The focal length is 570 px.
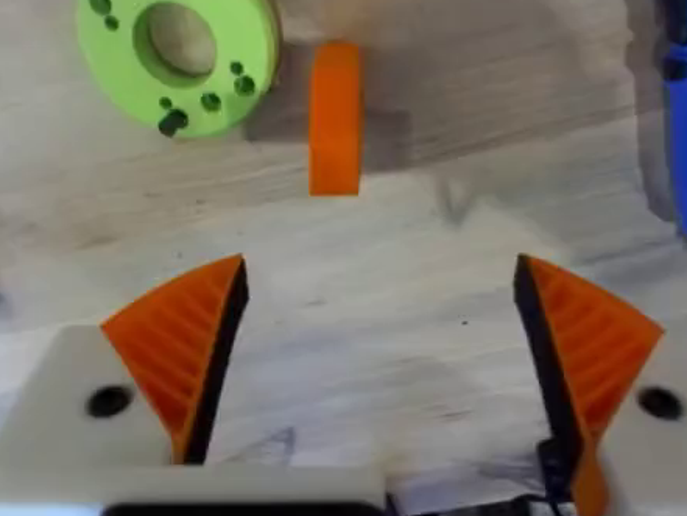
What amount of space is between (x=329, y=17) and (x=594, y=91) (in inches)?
5.43

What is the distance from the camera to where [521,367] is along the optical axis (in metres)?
0.388

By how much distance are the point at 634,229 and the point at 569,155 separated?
67 millimetres

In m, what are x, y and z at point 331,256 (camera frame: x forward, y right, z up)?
(0.345, -0.007, 0.001)

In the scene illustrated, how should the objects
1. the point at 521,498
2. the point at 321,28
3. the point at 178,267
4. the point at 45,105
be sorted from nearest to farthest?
the point at 321,28
the point at 45,105
the point at 178,267
the point at 521,498

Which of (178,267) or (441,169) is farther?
(178,267)

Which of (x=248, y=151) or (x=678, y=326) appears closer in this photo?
(x=248, y=151)

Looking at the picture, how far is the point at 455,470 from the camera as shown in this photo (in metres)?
0.453

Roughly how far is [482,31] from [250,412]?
30.3 centimetres

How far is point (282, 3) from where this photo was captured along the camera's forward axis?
0.880ft

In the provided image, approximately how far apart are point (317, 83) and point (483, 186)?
0.125 metres

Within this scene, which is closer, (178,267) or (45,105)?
(45,105)

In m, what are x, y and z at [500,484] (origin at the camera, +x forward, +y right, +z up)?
(0.460, 0.129, -0.185)

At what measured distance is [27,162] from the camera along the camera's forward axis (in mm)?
320

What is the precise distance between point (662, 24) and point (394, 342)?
238 mm

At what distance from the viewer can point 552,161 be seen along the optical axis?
0.304m

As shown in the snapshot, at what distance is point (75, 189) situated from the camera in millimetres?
328

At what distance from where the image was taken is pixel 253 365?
0.398 meters

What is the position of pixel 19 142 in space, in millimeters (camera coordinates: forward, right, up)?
(314, -172, 62)

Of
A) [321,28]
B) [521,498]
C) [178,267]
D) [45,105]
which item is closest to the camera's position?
[321,28]

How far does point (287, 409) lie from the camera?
1.380 feet

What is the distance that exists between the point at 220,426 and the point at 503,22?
336 mm

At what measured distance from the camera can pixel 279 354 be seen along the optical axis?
1.281ft
